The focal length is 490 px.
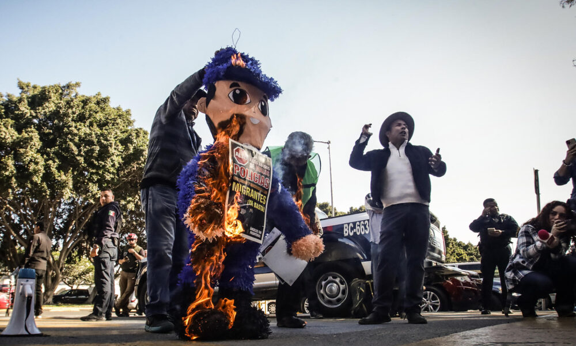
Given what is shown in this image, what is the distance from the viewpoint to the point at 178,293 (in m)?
3.02

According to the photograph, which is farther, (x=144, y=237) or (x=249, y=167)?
(x=144, y=237)

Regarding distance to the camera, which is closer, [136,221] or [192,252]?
[192,252]

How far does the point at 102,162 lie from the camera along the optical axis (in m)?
18.4

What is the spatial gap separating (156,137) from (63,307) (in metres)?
16.4

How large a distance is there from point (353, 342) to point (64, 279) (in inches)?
2040

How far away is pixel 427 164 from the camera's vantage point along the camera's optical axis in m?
4.69

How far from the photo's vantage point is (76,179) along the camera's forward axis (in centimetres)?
1803

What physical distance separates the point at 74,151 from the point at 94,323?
13889 mm

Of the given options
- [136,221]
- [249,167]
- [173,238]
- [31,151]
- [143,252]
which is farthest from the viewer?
[136,221]

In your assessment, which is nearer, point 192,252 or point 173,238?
point 192,252

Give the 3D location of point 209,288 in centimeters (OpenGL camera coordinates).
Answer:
(-45, -67, -285)

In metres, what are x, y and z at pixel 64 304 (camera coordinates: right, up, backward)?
(-14.91, -8.79, -32.94)

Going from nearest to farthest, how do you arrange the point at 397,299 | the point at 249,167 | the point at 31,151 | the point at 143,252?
the point at 249,167 < the point at 397,299 < the point at 143,252 < the point at 31,151

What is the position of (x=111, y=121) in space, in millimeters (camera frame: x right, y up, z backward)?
(-7073, 2066, -19750)

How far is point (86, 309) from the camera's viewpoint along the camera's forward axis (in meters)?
17.0

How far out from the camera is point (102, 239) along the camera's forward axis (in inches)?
254

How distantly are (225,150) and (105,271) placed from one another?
420 cm

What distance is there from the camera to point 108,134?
62.3 feet

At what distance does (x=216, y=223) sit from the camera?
2.87m

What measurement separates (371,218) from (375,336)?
13.5 ft

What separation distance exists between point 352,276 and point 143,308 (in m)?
3.66

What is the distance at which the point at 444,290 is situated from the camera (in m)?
8.58
